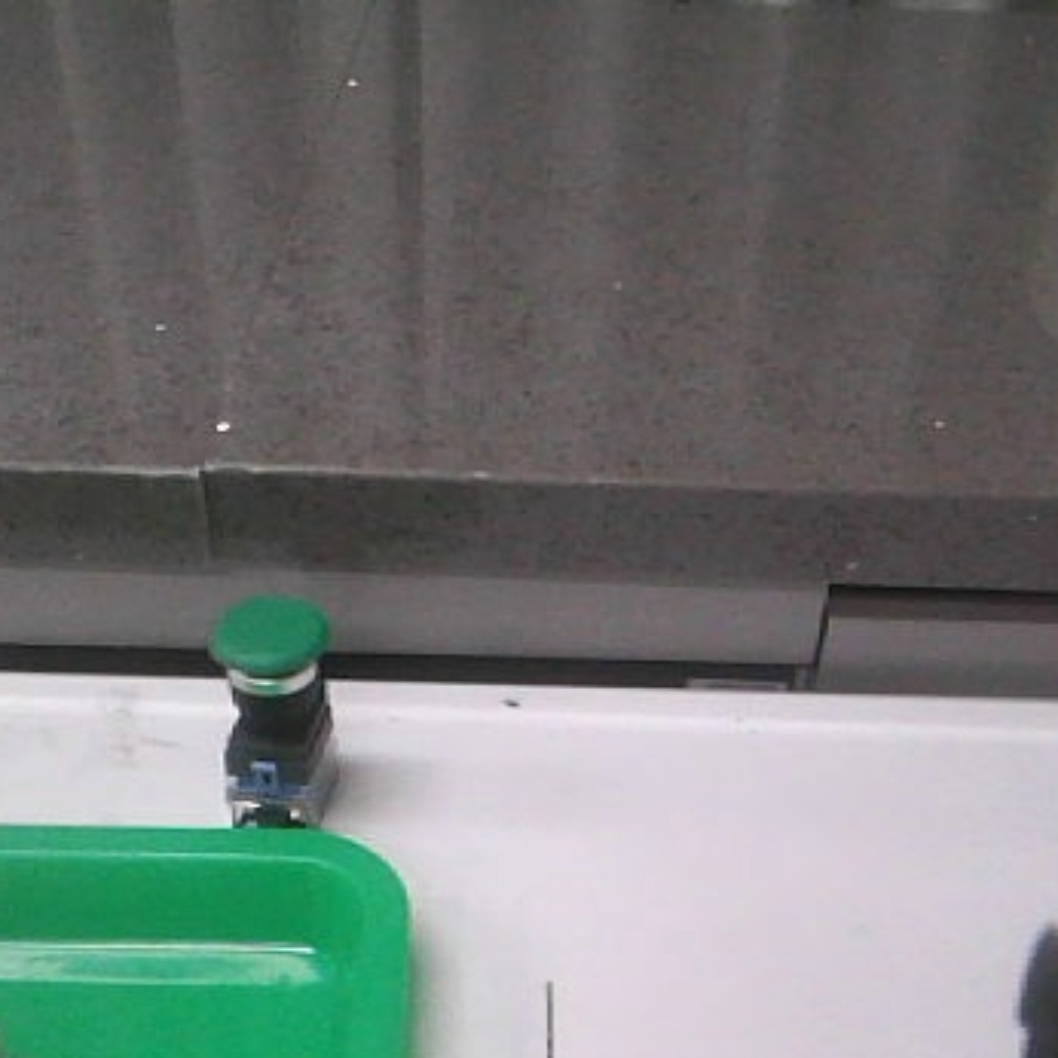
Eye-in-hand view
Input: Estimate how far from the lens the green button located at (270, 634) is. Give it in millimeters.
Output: 481
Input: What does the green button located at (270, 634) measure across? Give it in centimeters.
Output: 3.6
